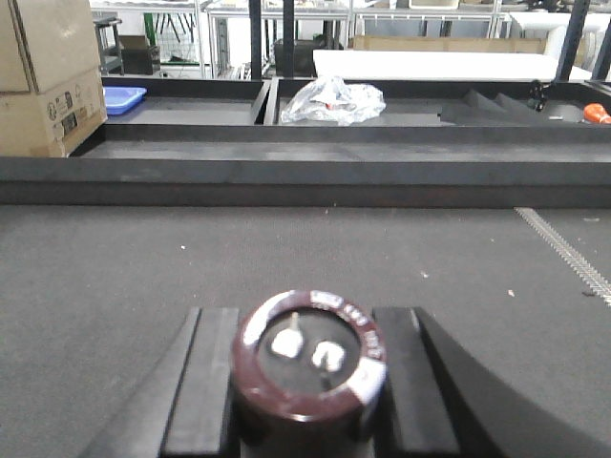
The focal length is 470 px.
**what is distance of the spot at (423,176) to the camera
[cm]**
75.6

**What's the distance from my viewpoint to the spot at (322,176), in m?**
0.742

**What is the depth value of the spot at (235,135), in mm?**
1003

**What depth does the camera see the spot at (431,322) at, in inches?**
4.5

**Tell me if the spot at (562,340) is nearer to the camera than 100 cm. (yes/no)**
Yes

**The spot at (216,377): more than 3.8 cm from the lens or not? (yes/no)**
Yes

